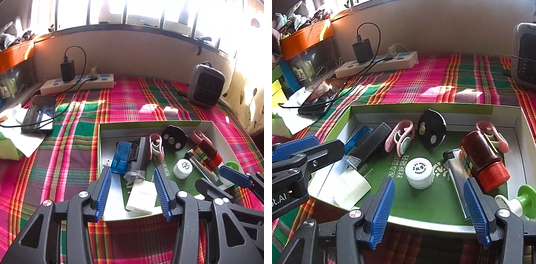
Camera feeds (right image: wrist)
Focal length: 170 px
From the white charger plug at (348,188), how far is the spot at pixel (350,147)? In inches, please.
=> 2.3 inches
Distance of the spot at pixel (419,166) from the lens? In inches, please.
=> 6.1 inches
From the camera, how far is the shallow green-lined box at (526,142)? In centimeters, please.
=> 14.4 centimeters
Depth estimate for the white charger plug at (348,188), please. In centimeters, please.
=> 15.2 centimeters
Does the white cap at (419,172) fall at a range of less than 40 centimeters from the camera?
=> yes
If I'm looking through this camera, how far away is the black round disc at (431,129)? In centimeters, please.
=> 18.6 centimeters
